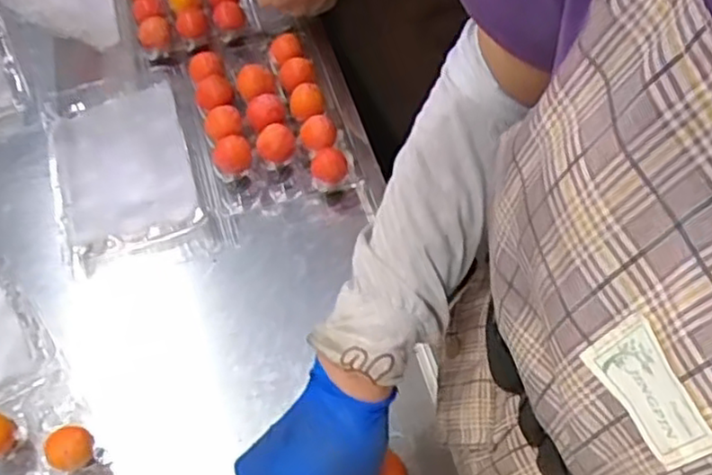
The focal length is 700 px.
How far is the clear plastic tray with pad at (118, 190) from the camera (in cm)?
72.8
